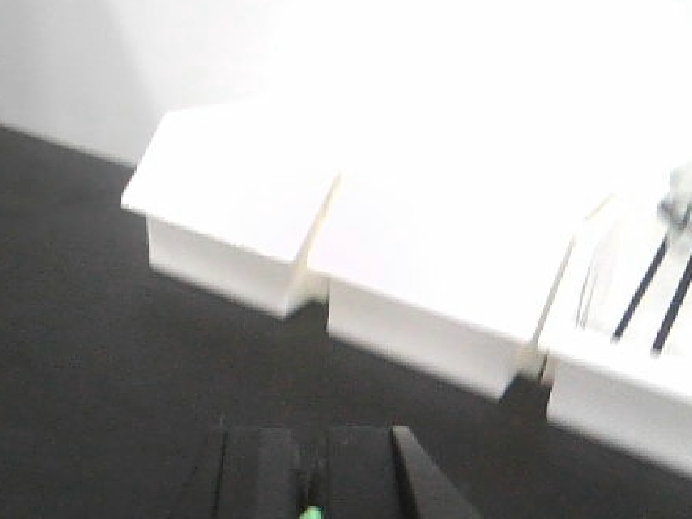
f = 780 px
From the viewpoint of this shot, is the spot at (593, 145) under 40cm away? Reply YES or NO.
NO

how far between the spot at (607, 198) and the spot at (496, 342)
15cm

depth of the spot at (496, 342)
48cm

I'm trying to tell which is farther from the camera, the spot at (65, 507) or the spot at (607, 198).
The spot at (607, 198)

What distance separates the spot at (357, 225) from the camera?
53cm

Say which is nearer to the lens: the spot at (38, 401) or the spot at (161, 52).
The spot at (38, 401)

